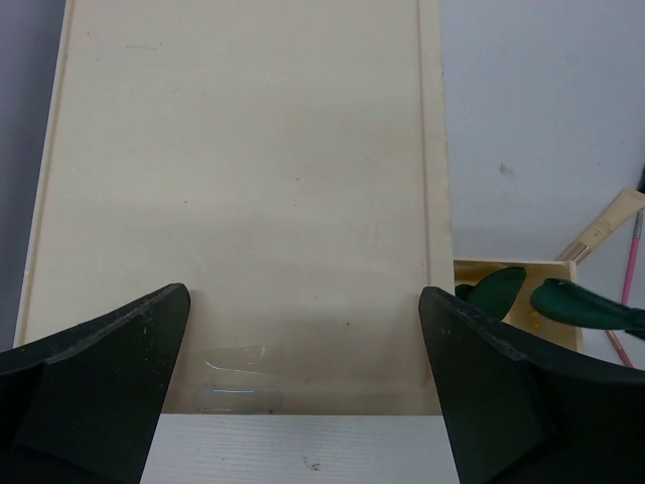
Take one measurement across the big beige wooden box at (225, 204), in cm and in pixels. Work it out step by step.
True size: about 16.5 cm
Edge pixels: (38, 203), (448, 207)
Size in the image = sqrt((448 - 38)^2 + (207 - 203)^2) = 410 px
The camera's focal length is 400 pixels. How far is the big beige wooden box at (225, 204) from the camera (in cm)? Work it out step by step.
Distance from the camera = focal length * true size / size in the image = 400 * 16.5 / 410 = 16.1 cm
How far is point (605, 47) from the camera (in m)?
0.449
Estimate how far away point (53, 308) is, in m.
0.149
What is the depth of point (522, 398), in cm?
7.6
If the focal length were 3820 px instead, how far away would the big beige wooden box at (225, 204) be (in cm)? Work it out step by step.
Distance from the camera = focal length * true size / size in the image = 3820 * 16.5 / 410 = 153.7 cm
